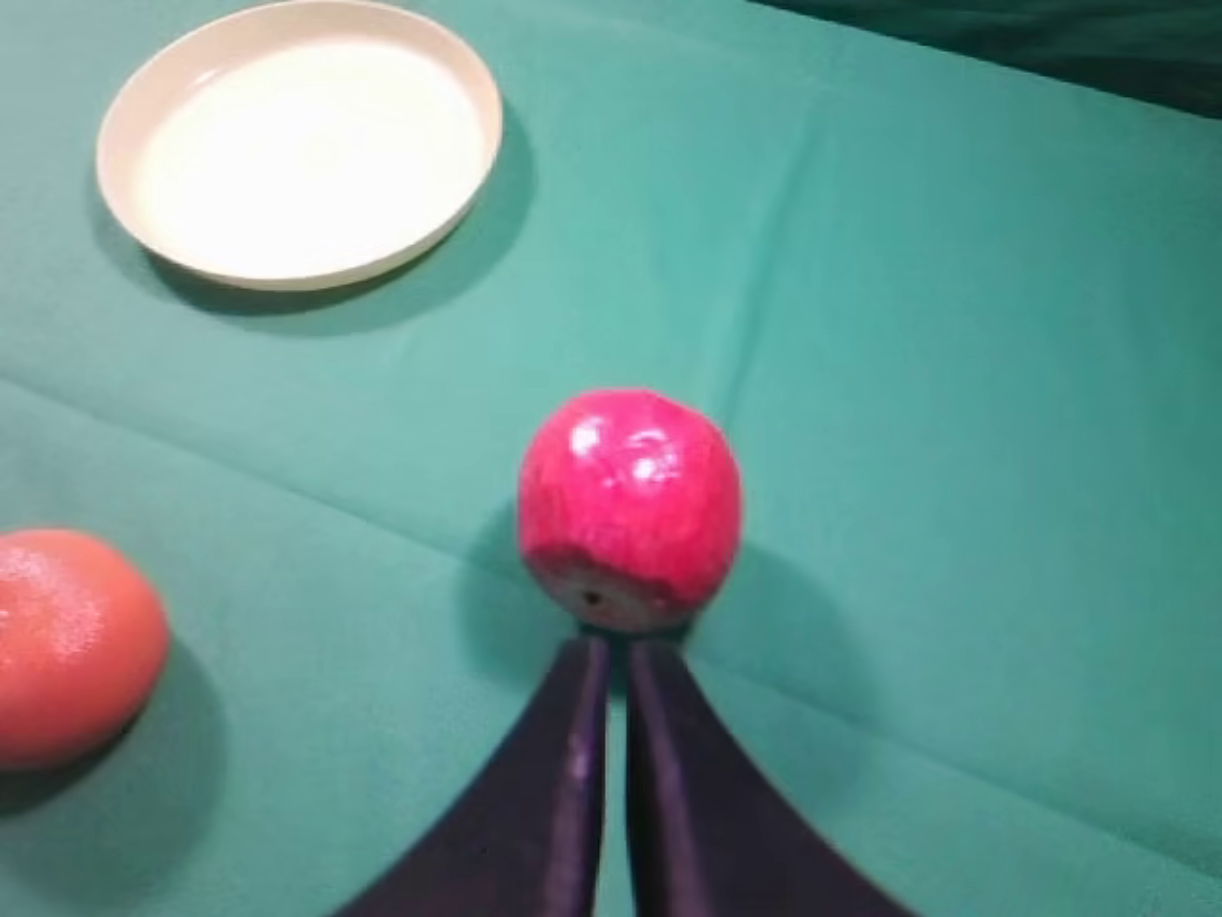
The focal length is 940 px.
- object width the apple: 72 millimetres
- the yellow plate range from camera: 456 millimetres
